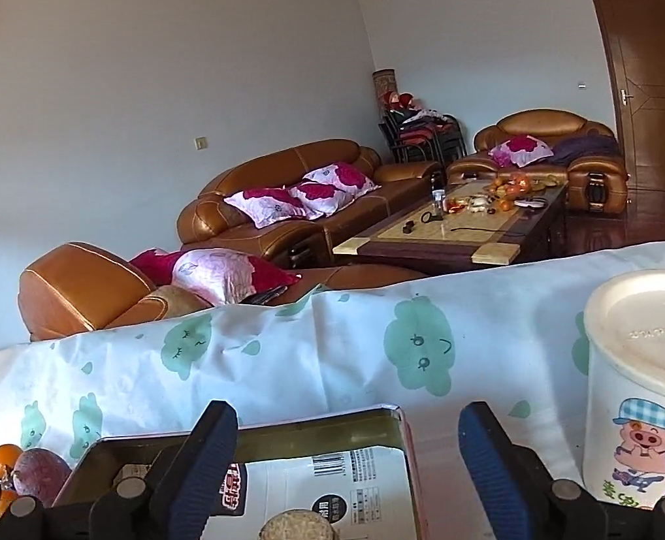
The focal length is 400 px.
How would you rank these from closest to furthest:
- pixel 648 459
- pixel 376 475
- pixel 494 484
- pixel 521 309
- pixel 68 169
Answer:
pixel 494 484
pixel 648 459
pixel 376 475
pixel 521 309
pixel 68 169

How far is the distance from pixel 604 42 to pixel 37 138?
4794mm

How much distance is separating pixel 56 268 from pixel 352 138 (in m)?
3.422

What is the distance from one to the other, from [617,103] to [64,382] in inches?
177.42

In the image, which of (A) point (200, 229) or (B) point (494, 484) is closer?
(B) point (494, 484)

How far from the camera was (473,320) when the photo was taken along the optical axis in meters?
0.244

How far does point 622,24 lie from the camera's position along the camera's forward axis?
2.644 meters

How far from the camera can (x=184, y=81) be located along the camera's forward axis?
8.689 ft

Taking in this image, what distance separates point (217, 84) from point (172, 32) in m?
0.592

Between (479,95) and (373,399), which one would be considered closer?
(373,399)

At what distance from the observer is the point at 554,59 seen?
322.6 cm

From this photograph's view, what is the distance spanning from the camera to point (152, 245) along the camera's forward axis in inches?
100.36

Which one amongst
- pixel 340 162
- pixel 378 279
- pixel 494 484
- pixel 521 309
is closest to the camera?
pixel 494 484

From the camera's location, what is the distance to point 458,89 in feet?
12.962

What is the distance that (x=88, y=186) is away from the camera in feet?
7.133

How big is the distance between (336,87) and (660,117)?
3.402 meters

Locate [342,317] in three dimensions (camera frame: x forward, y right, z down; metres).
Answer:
(0.276, 0.007, 0.033)

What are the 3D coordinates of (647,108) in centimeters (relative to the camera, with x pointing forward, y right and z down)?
(285.0, 310.4, -170.7)

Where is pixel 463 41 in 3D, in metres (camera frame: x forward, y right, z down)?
(3.699, 1.386, -2.523)

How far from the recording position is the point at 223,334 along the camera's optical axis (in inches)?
11.62

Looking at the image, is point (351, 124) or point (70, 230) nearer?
point (70, 230)

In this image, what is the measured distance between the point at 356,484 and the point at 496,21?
4.567 meters

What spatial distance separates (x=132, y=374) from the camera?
0.291m
